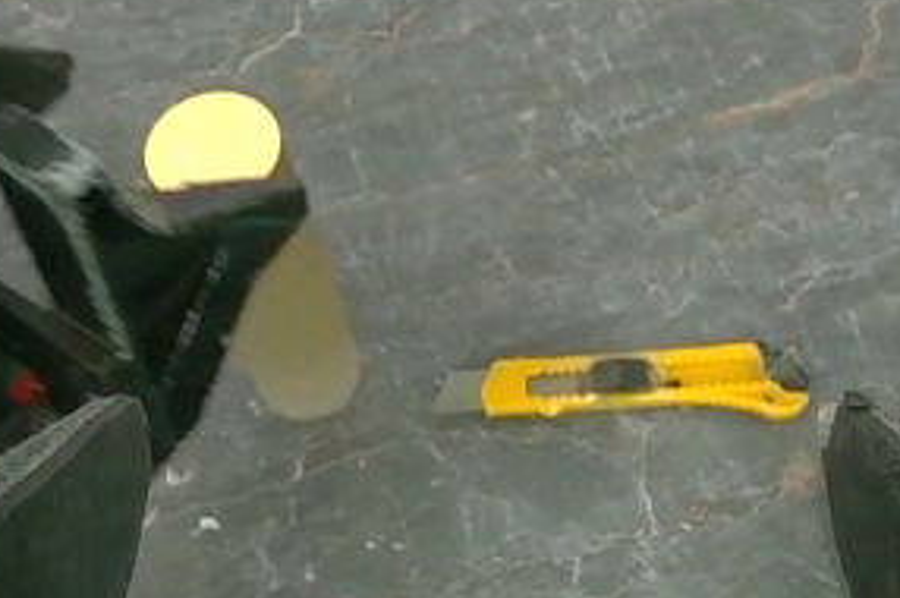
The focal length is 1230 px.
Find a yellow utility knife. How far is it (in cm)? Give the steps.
Pixel: (719, 376)
Endpoints: (448, 378), (807, 382)
Apparent span = √((807 - 448)² + (382 - 378)²) = 359 px
Physical span ≈ 14.2 cm
Depth = focal length · physical span / apparent span = 1230 · 14.2 / 359 = 48.7 cm
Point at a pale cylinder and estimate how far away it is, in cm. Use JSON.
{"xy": [294, 344], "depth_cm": 43.9}
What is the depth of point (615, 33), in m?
0.580
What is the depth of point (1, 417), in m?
0.265
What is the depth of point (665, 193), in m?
0.538
